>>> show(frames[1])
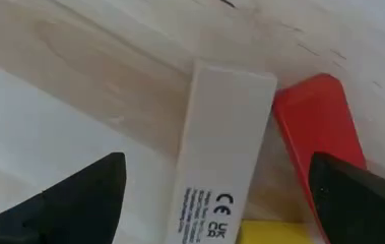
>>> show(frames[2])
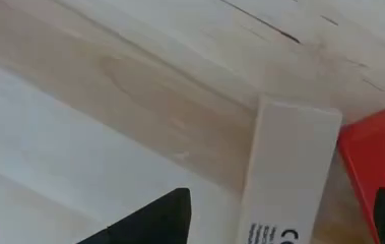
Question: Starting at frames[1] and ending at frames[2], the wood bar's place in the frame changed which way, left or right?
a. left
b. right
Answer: b.

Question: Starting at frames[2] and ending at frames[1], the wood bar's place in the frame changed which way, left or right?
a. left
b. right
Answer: a.

